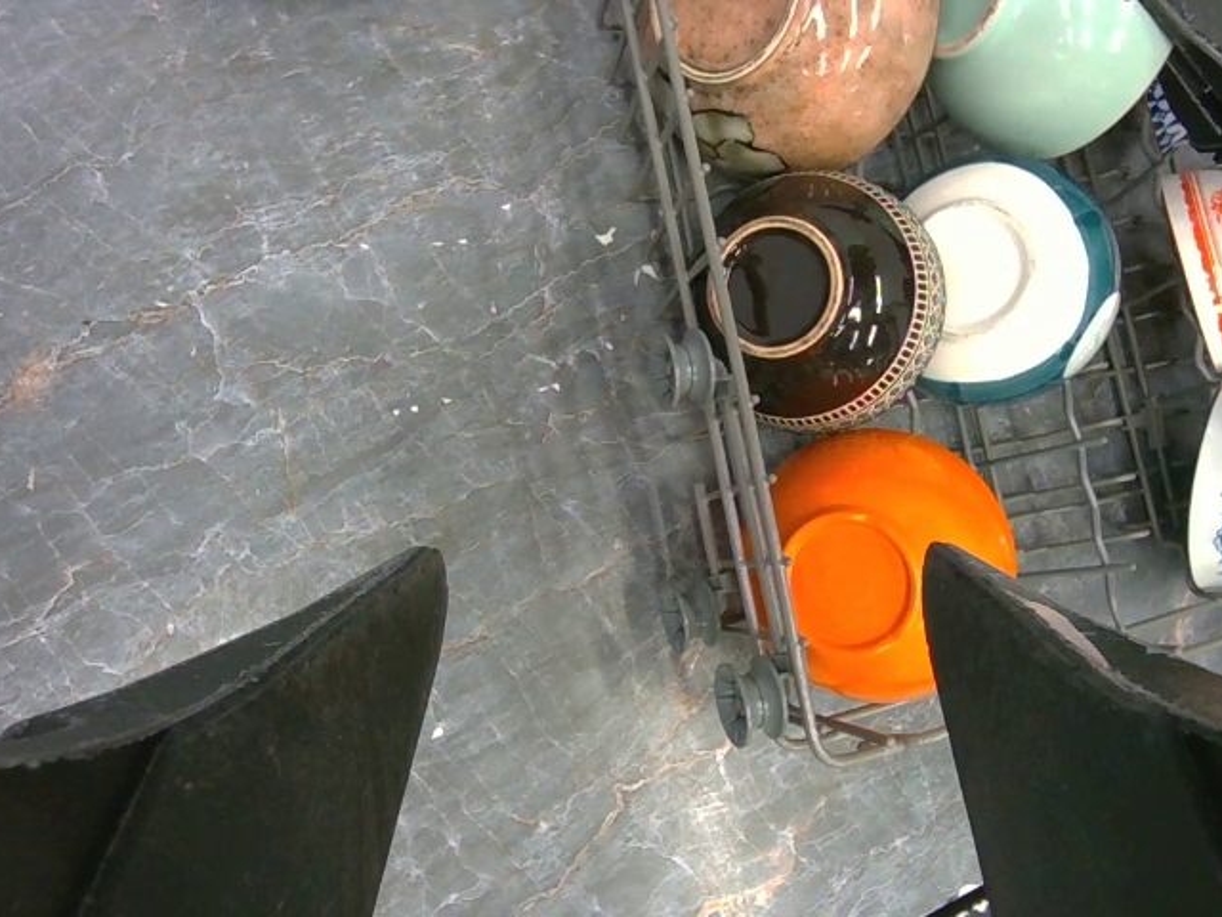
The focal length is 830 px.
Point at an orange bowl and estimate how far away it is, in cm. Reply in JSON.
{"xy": [877, 495], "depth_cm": 31.0}
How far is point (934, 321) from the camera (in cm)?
32.9
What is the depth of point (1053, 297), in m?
0.328
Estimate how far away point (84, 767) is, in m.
0.060
